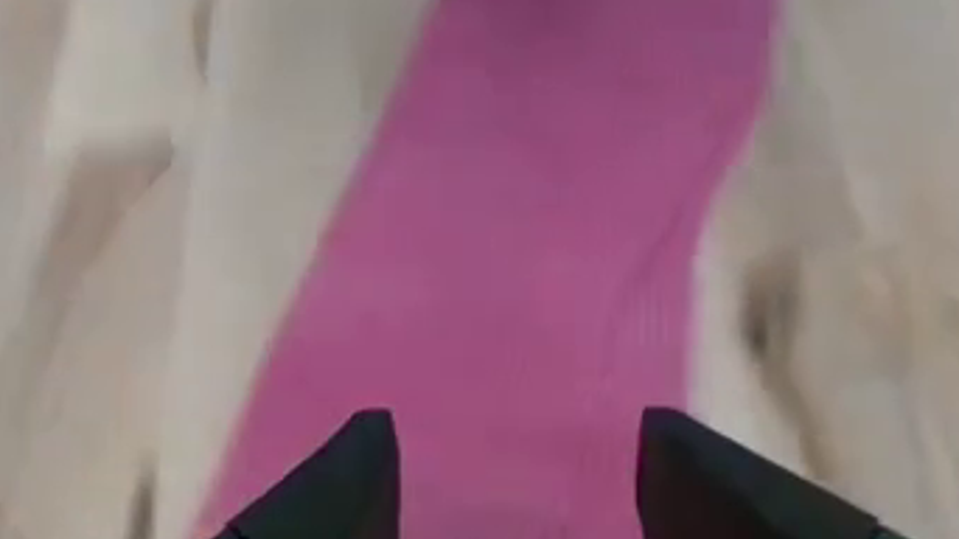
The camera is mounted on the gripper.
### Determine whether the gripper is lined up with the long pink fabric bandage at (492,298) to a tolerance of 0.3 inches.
nope

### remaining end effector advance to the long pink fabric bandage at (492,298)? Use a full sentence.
Along the gripper's pointing direction, the long pink fabric bandage at (492,298) lies ahead of the fingertips by 10.9 centimetres.

